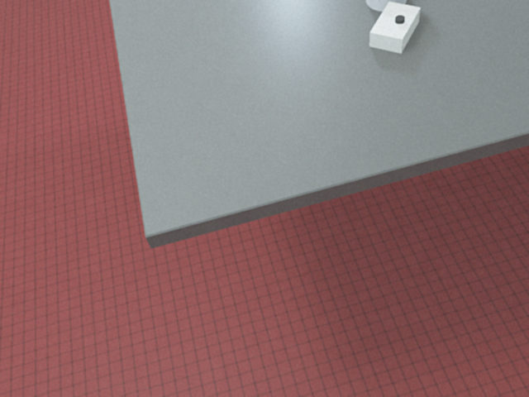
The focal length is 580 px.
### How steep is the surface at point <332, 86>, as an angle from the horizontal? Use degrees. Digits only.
0

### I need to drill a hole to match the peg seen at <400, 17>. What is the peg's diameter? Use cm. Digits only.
1.5

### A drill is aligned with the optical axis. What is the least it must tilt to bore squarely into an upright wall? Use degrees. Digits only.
52

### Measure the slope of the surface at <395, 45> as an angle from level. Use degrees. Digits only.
90

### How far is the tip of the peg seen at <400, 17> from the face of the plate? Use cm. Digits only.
0.7

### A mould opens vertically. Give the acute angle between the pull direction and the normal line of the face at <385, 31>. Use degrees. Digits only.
1

